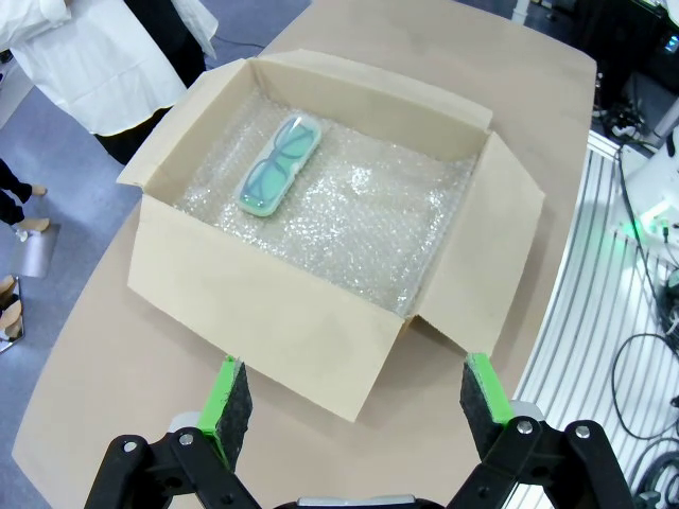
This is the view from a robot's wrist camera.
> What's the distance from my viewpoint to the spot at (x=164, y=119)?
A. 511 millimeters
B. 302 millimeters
A
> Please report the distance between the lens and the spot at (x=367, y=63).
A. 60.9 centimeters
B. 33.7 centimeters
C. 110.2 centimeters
A
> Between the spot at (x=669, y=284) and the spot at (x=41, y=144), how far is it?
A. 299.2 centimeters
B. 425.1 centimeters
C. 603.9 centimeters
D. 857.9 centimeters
A
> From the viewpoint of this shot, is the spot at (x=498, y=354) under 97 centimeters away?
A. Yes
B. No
A
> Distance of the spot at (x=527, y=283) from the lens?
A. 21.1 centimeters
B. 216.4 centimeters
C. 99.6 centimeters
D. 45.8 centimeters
D
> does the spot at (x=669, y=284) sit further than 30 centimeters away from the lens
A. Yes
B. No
A
